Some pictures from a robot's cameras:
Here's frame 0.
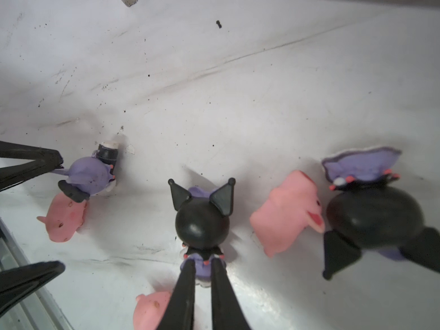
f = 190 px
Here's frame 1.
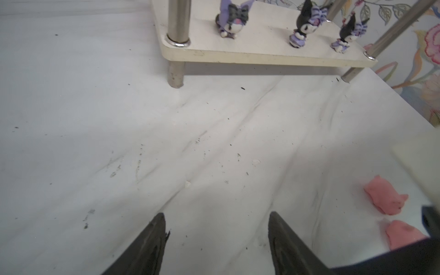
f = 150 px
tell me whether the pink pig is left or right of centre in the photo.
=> right
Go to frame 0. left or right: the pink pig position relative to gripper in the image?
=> right
